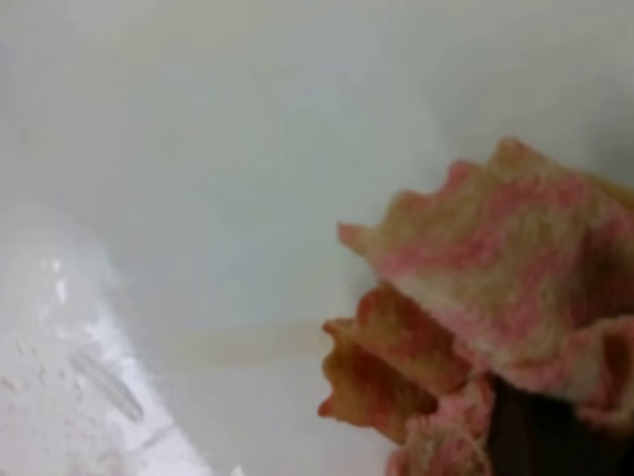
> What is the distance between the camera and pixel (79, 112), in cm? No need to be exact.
16 centimeters.
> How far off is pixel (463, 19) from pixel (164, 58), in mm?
74 millimeters.
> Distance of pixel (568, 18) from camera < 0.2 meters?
Yes.
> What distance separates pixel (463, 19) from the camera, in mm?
136 millimeters.
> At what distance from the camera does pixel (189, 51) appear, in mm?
153 millimeters.
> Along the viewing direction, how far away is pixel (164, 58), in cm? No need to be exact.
15 centimeters.
